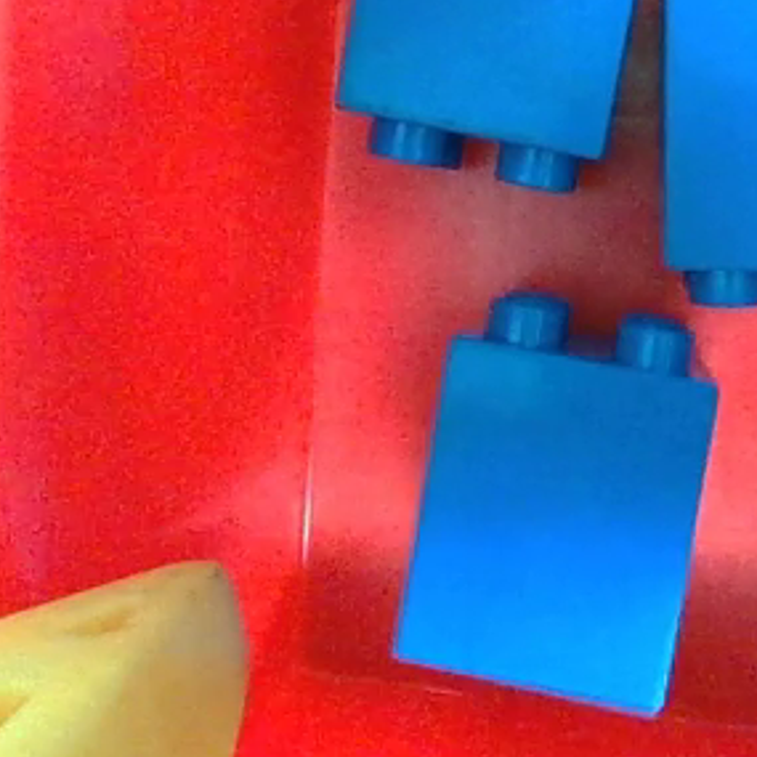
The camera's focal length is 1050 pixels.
Q: In the image, going from the red tray @ (173,314) to the blue brick @ (569,455), is the direction up or down?
A: Down
Q: Horizontally in the image, is the blue brick @ (569,455) on the left or the right of the red tray @ (173,314)?
A: Right
Q: I'm curious, is the blue brick @ (569,455) narrower than 70 millimetres? Write 1 for yes and 0 for no.
A: 1
